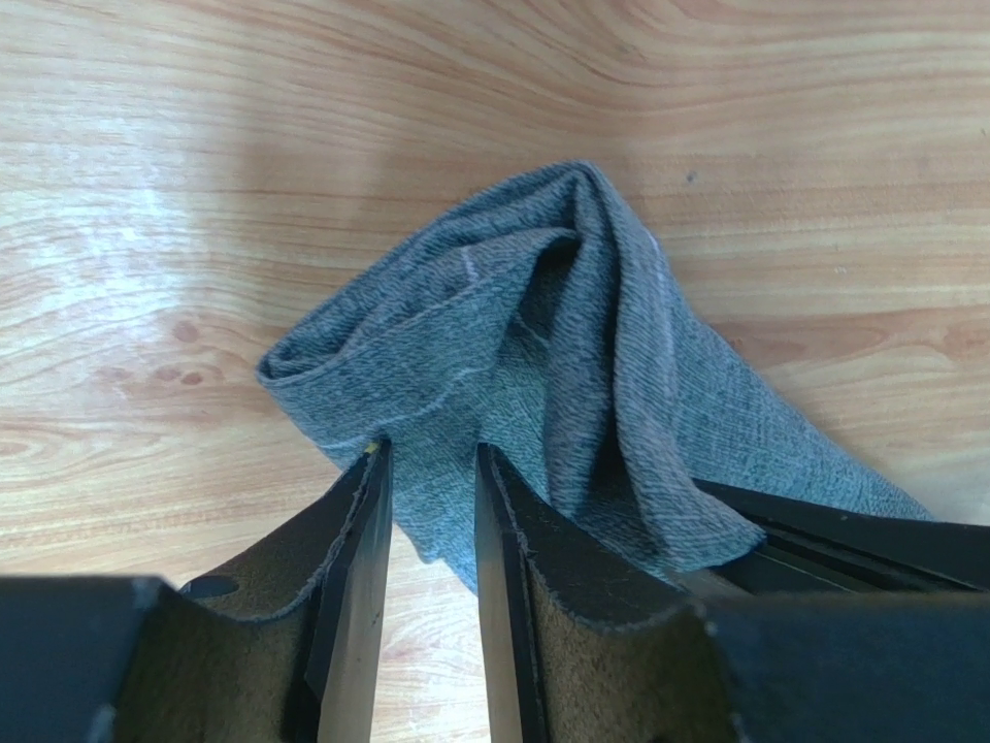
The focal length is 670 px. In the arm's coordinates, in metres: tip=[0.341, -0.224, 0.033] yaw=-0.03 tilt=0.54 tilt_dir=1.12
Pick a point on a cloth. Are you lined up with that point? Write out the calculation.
Cloth: at (517, 338)
Going straight down, the gripper lands at: (434, 463)
Offset right in the picture ≈ 0.017 m
Offset up in the picture ≈ 0.029 m
Picture right, in the arm's axes = (cos(yaw), sin(yaw)) = (cos(-0.03), sin(-0.03)) = (1.000, -0.030)
Picture up, in the arm's axes = (-sin(yaw), cos(yaw)) = (0.030, 1.000)
Move = offset right × picture right + offset up × picture up = 0.017 × (1.000, -0.030) + 0.029 × (0.030, 1.000) = (0.018, 0.028) m
New position = tip + move = (0.341, -0.224) + (0.018, 0.028) = (0.359, -0.196) m
Distance to move = √(0.018² + 0.028²) = 0.033 m
Lined up (within 0.02 m)? 0.033 ≥ 0.02, so no
